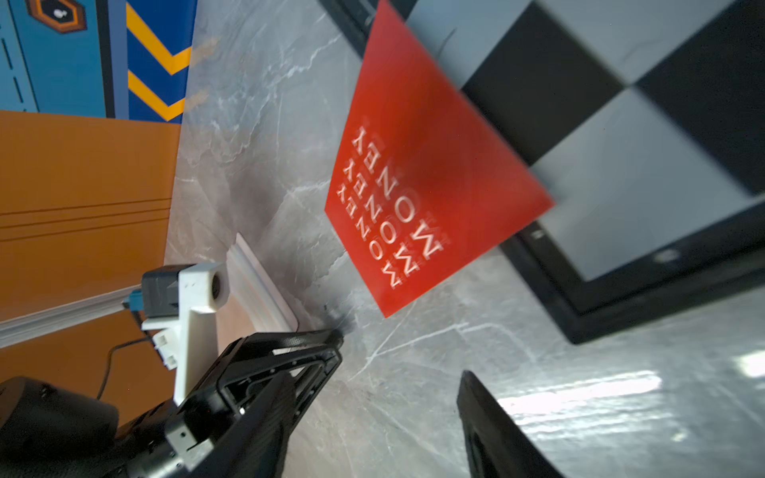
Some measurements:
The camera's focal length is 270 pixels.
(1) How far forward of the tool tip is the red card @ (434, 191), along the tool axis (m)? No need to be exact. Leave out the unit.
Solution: 0.05
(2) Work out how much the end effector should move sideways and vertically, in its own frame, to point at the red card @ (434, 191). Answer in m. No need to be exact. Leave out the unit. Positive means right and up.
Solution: [0.02, 0.05]
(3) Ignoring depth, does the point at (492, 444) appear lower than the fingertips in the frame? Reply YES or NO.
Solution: YES
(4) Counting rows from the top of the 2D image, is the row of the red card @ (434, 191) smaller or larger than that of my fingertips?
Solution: smaller
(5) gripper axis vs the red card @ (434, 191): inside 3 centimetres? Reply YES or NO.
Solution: NO
